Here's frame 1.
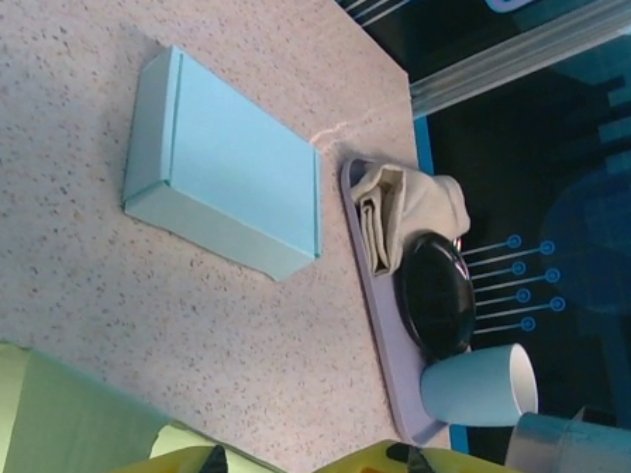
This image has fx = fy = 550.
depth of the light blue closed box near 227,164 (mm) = 371
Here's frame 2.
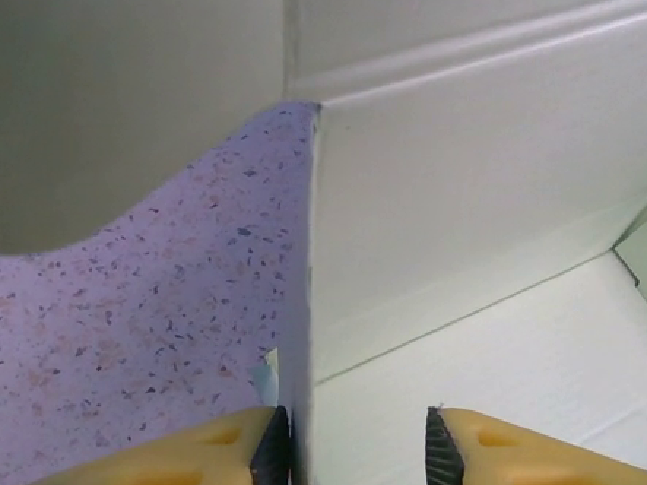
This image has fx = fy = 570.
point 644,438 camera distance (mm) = 182
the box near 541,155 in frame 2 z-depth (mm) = 104
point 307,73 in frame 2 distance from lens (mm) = 56
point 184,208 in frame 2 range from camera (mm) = 215
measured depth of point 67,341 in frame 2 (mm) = 188
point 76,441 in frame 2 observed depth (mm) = 174
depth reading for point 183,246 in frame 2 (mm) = 207
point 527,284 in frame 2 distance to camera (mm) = 197
